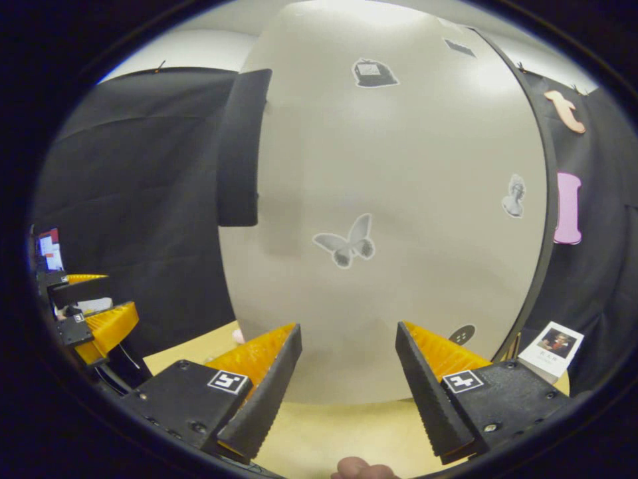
### Between the spot at <188, 196> and the spot at <489, 229>, how far is it? Report lengths in inches.
24.1

### From the camera, how far is the spot at <188, 196>? Report lengths in inches.
18.8

### What's the length of the vector from the spot at <464, 227> to the spot at <218, 366>? Report lengths in inches.
8.5

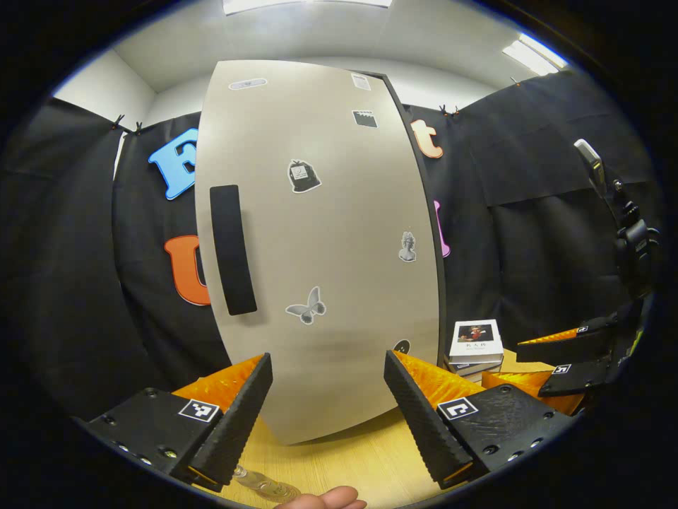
### Between the spot at <162, 145> and the spot at <207, 354>, how far is it? Report lengths in inches.
39.3

### From the camera, how far is the spot at <162, 145>? Report lengths in inches.
24.9

### What's the length of the vector from the spot at <455, 182> to the spot at <485, 141>? Report lengths in inches.
13.0

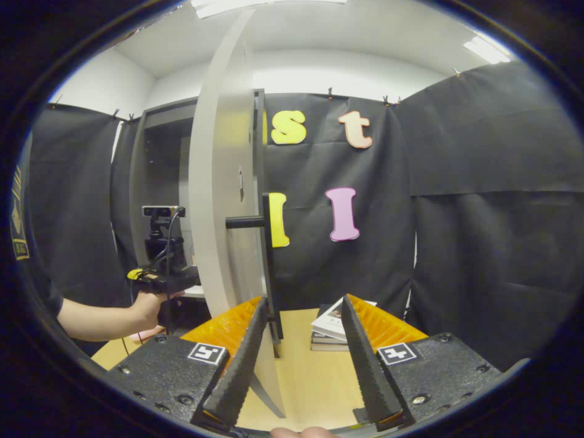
### Between the wooden table near <306, 373> and the spot at <301, 278>, how far is it? Report lengths in inches.
21.4

### From the camera, how far is the spot at <231, 315>? Report lengths in inches.
4.4

### What's the length of the vector from the spot at <341, 261> to the spot at <444, 137>? Report lengths in inches.
35.4

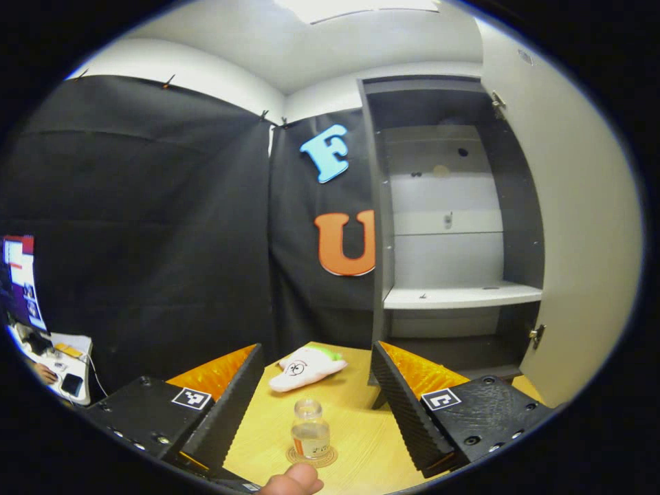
### Between the spot at <447, 363> and the spot at <486, 339>, how far is it? Report lengths in inches.
7.5

### From the camera, how far is the cabinet near <450, 227>? Report lengths in inches.
23.0

### What's the length of the vector from the spot at <350, 251> to the cabinet near <450, 227>? Report lengths in inches.
15.7

